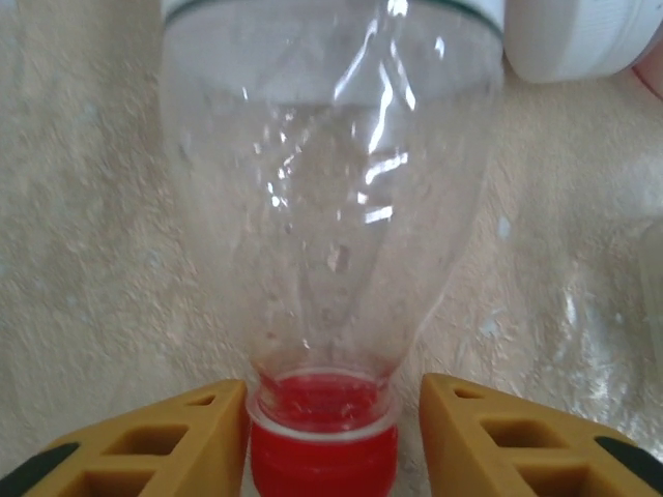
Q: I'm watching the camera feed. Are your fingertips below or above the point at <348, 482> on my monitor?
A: above
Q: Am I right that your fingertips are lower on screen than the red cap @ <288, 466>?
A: no
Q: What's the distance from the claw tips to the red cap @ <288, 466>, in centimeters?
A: 2.2 centimeters
